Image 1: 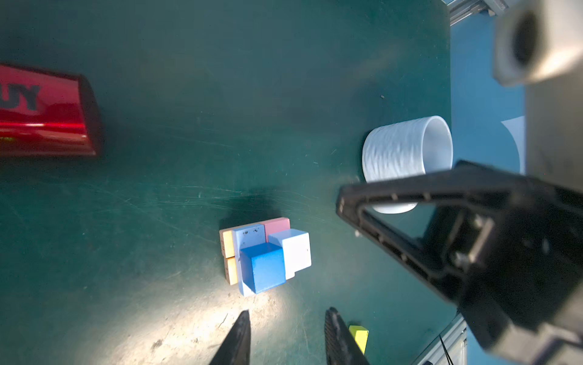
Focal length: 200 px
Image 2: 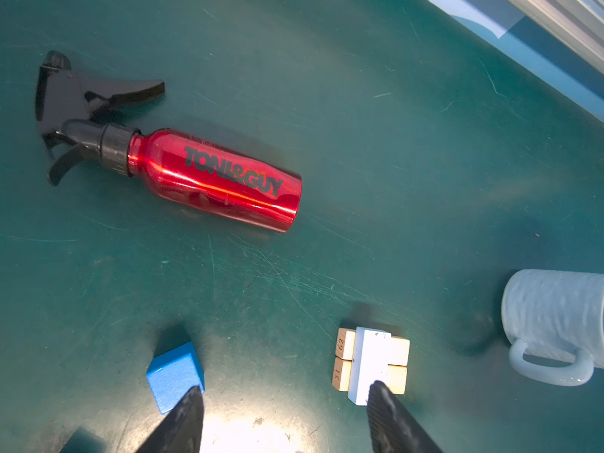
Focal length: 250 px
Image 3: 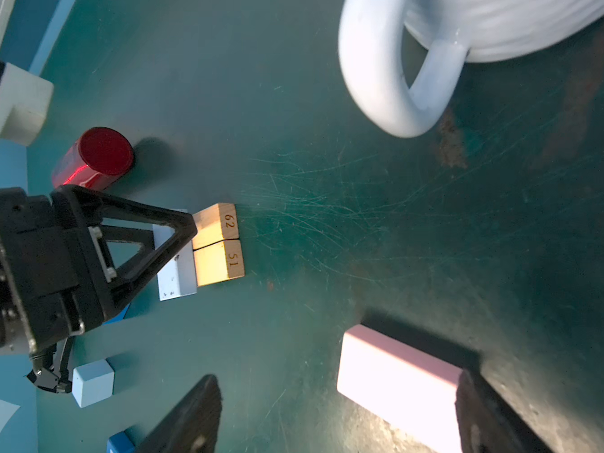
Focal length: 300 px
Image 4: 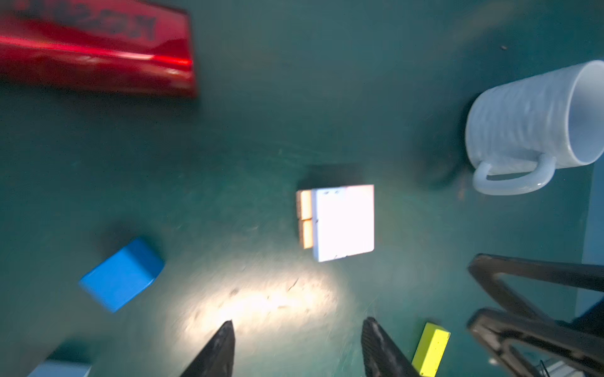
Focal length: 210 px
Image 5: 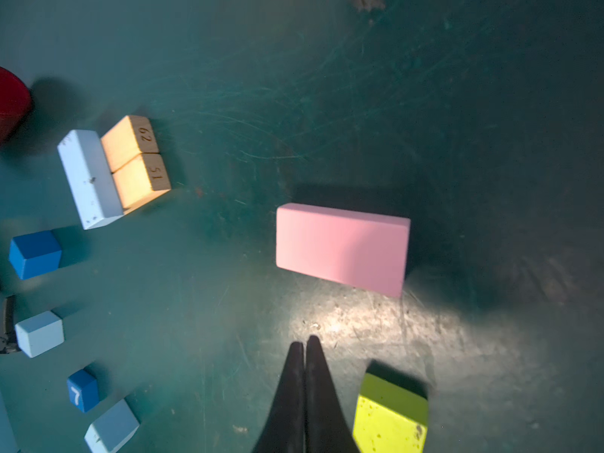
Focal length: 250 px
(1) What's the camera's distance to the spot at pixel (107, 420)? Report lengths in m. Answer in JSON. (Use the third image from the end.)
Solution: {"value_m": 0.394}
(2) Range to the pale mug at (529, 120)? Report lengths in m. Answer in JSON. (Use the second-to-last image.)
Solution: {"value_m": 0.210}
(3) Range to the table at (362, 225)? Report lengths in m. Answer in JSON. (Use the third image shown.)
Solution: {"value_m": 0.159}
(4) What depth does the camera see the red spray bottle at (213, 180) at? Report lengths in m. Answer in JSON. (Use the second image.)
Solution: {"value_m": 0.170}
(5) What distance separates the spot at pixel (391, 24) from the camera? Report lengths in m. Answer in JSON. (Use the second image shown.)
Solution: {"value_m": 0.311}
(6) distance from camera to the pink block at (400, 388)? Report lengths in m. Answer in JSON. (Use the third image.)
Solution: {"value_m": 0.132}
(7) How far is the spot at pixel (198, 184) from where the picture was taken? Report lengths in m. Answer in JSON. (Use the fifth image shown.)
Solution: {"value_m": 0.165}
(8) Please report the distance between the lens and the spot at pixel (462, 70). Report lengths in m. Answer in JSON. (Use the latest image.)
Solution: {"value_m": 0.094}
